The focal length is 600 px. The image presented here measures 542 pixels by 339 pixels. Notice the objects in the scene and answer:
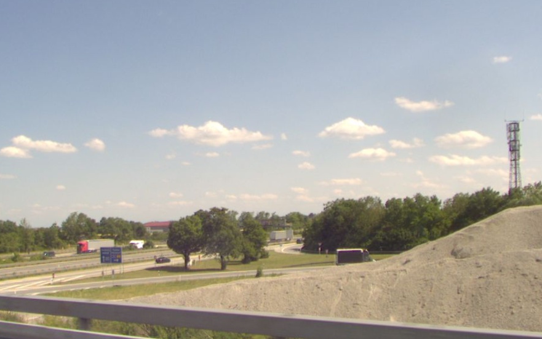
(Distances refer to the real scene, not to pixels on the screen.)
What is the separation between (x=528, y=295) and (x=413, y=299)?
5.86 metres

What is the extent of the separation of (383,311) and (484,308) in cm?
550

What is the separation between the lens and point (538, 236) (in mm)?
42968

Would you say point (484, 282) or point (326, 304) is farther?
point (326, 304)

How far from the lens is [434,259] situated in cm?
4483

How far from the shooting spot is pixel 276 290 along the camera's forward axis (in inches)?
1611

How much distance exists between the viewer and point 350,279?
3952 centimetres

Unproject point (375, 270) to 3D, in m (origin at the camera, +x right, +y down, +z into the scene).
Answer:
(7.88, 7.60, 48.11)

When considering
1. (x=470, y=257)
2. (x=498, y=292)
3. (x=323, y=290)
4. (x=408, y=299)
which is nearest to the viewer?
(x=498, y=292)

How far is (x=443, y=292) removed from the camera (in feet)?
117

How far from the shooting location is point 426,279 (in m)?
37.3

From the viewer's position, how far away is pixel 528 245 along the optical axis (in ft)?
140

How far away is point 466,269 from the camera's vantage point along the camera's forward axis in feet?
121

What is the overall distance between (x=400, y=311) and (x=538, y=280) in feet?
23.3

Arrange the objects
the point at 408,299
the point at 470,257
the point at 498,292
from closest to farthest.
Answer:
the point at 498,292 < the point at 408,299 < the point at 470,257

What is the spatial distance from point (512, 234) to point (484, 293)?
36.3 ft

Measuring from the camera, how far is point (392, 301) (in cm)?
3675

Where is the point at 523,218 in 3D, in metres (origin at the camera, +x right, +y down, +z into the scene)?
(17.18, 3.46, 45.10)

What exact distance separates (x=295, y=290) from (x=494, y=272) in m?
11.8

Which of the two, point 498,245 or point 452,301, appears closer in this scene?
point 452,301

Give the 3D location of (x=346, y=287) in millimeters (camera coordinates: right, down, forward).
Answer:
(4665, 7251, 39066)

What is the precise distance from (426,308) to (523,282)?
5017mm

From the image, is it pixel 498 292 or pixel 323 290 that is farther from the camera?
pixel 323 290
